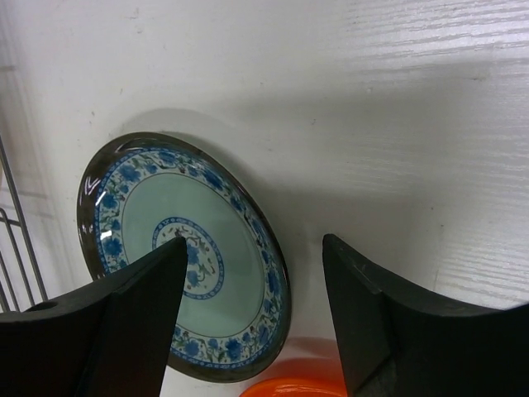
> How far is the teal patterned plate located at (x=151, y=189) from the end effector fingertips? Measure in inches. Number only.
3.2
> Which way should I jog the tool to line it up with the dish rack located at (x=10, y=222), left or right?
left
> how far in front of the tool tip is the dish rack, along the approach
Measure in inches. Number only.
3.3
